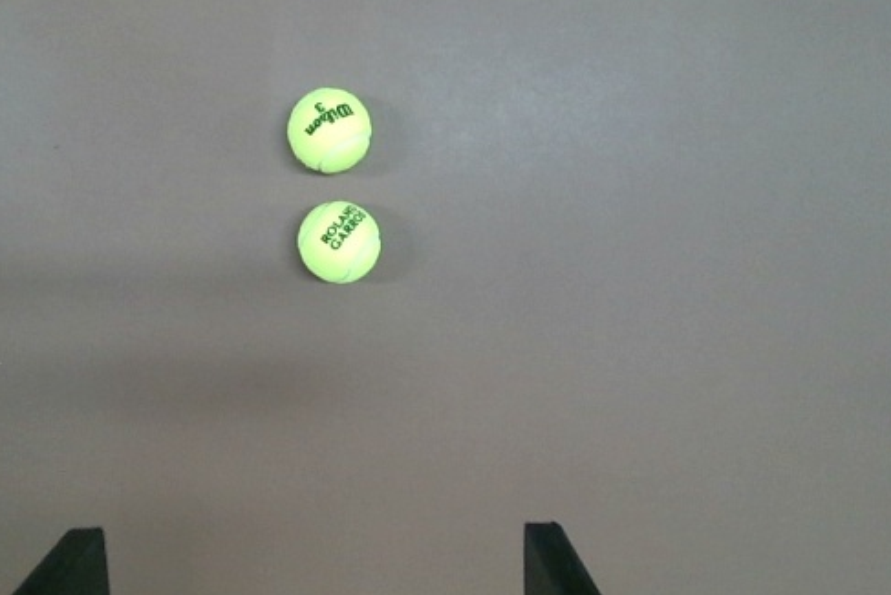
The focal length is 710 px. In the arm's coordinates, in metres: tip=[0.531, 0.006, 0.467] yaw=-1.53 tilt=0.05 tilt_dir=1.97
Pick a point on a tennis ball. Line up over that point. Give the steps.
Tennis ball: at (328, 130)
Where the gripper would land: (369, 275)
Error right in the image ≈ -0.028 m
Error up in the image ≈ 0.124 m
Image right, in the arm's axes = (cos(yaw), sin(yaw)) = (cos(-1.53), sin(-1.53)) = (0.041, -0.999)
Image up, in the arm's axes = (-sin(yaw), cos(yaw)) = (0.999, 0.041)
Move = error right × image right + error up × image up = -0.028 × (0.041, -0.999) + 0.124 × (0.999, 0.041) = (0.123, 0.033) m
Target = tip + move = (0.531, 0.006) + (0.123, 0.033) = (0.654, 0.039) m
Distance to move = √(0.123² + 0.033²) = 0.127 m
Already lined up (within 0.02 m)? 0.127 ≥ 0.02, so no
